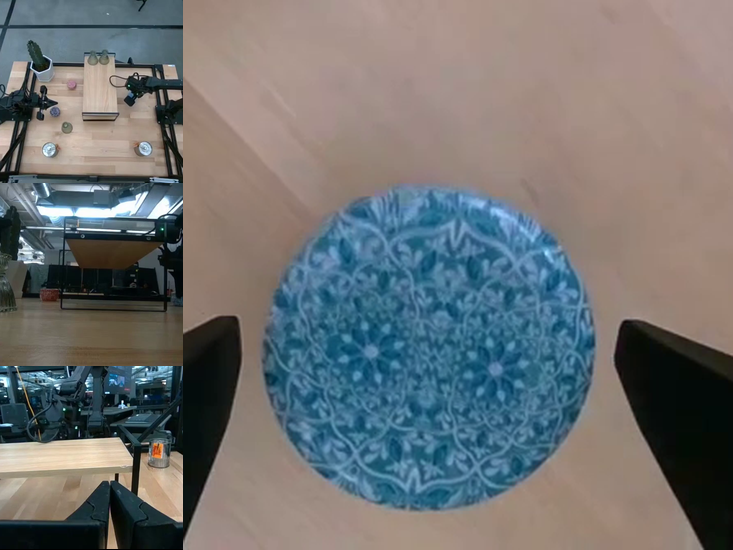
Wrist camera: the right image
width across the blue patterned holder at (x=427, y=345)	6.0 cm.
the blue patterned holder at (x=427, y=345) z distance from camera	9.5 cm.
